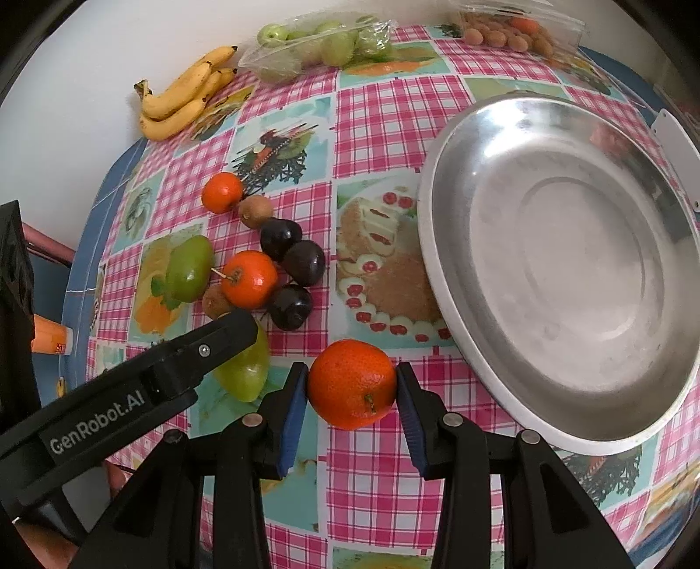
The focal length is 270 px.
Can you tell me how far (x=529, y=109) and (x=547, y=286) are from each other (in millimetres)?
131

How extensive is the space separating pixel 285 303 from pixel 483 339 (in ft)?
0.35

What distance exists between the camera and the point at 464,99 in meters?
0.17

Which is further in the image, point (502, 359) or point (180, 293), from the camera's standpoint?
point (180, 293)

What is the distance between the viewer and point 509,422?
115 millimetres

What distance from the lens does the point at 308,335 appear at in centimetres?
16.1

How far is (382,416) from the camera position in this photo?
0.345 feet

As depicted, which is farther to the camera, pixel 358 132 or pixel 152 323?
pixel 152 323

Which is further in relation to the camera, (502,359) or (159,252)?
(159,252)

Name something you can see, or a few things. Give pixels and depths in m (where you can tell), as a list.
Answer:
- silver plate (564, 280): 0.121 m
- orange cup (47, 335)

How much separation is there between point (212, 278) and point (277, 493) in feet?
0.55

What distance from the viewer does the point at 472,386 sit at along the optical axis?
0.13m

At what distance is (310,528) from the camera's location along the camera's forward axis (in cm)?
12.7

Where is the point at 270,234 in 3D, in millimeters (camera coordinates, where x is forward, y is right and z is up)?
(162, -50, 42)

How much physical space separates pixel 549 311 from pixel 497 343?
1.65 inches

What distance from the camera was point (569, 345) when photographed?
0.11 metres

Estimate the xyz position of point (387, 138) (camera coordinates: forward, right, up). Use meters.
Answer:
(0.179, 0.030, 0.125)

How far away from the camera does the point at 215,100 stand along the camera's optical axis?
0.30 metres
